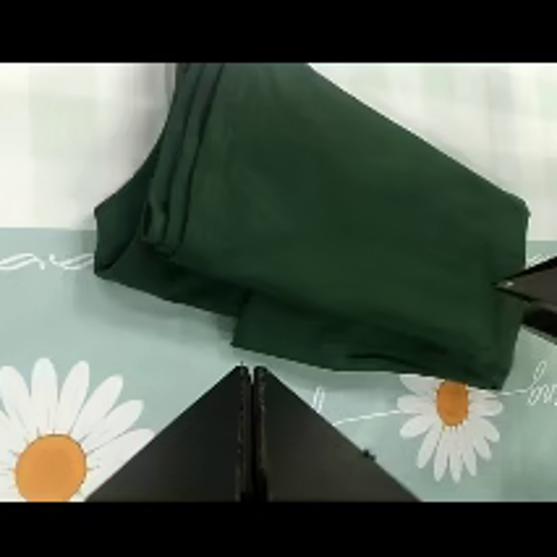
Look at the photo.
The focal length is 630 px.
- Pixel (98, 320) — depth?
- Estimated at 35 cm.
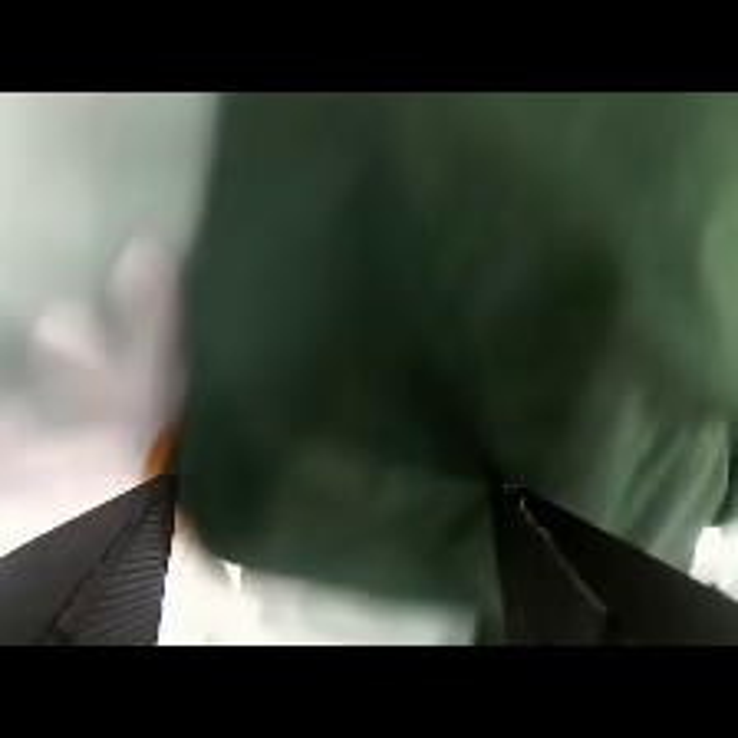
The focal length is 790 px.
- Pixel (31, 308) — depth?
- Estimated at 14 cm.
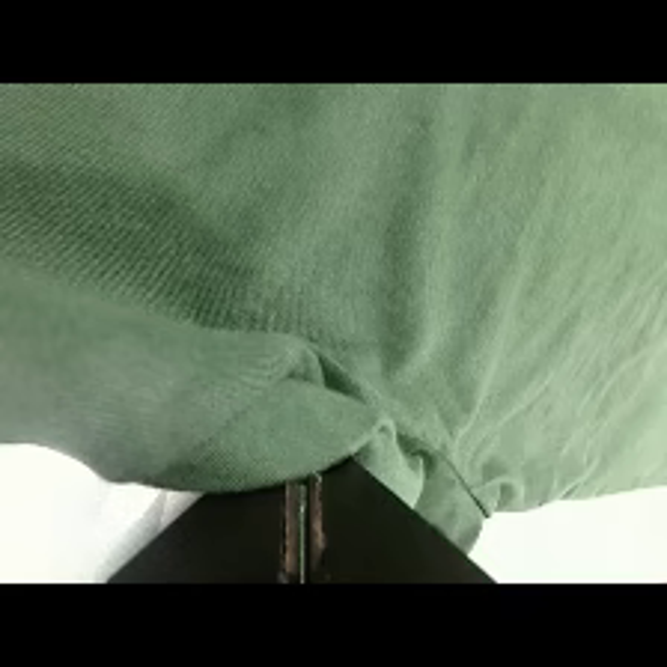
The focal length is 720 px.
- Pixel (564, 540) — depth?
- Estimated at 37 cm.
